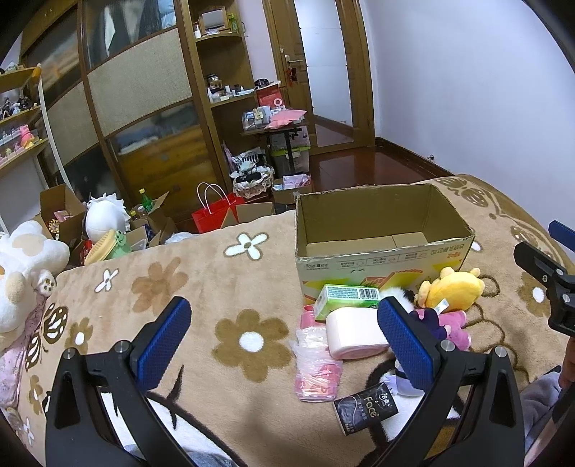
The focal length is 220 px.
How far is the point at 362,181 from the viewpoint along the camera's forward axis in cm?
151.9

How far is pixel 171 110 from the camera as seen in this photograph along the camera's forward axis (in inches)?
42.58

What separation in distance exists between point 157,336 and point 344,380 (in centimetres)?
23.7

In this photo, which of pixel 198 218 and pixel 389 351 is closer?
pixel 389 351

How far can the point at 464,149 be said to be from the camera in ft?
3.392

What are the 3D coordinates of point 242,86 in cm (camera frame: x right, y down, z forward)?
(-28.0, -98.8, 122.3)

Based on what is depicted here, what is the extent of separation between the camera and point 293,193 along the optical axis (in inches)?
51.21

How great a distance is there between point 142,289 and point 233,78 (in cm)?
138.7

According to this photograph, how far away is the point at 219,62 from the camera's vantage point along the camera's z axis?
3.515 feet

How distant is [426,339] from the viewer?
65mm

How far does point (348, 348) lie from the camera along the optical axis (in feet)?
0.670

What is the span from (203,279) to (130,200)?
1262mm

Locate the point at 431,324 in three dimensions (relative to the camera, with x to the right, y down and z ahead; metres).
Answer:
(0.153, 0.094, 0.181)

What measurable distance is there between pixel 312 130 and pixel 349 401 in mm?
1999

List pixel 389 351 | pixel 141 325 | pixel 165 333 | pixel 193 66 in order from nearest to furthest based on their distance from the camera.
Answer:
pixel 165 333 → pixel 389 351 → pixel 141 325 → pixel 193 66

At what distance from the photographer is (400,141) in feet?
5.608

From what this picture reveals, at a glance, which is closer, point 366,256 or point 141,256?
point 366,256

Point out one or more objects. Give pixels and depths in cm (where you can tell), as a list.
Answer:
- pink plastic packet (316, 363): 22.3 cm
- red bag (212, 216): 87.4 cm
- green pack (345, 298): 24.4 cm
- big white plush (25, 273)
- blanket (180, 287): 37.9 cm
